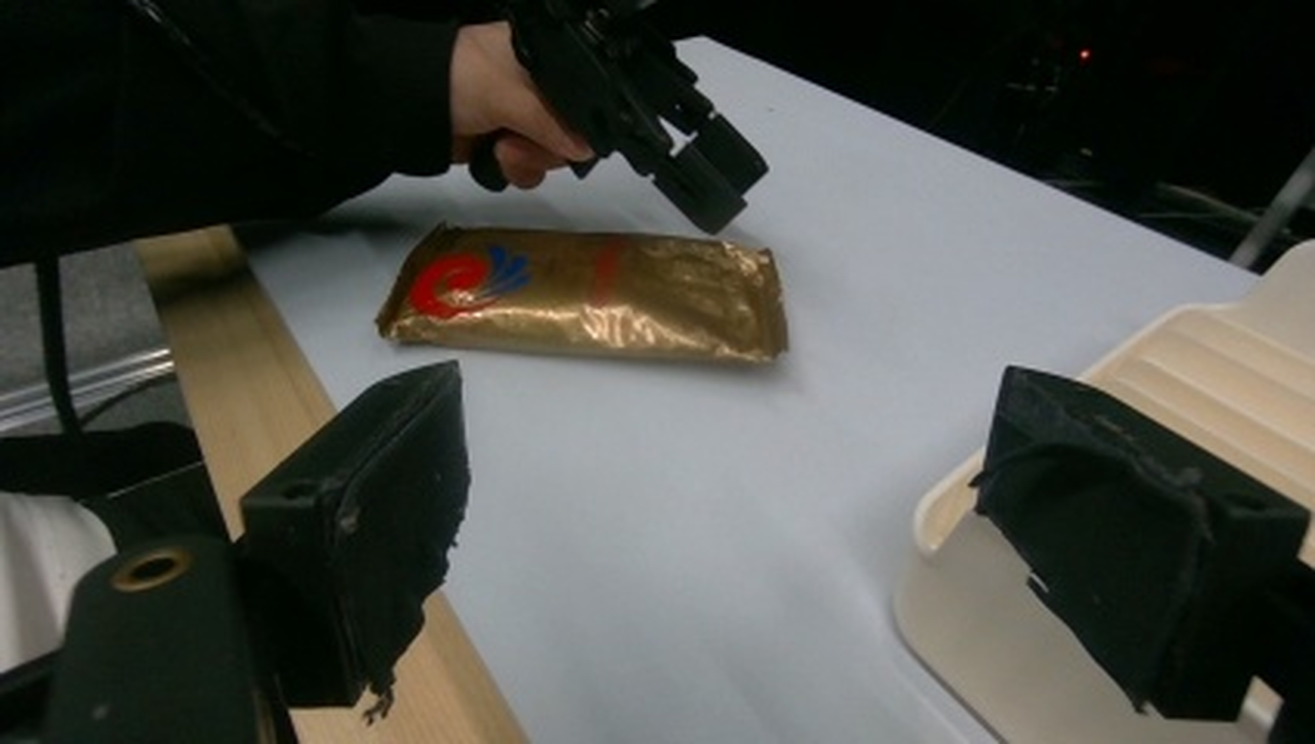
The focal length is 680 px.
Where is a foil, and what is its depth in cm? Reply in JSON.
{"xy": [513, 289], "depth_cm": 33.1}
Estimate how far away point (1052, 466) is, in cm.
8.3
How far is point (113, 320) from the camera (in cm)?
125.8
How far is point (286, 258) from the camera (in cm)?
38.6
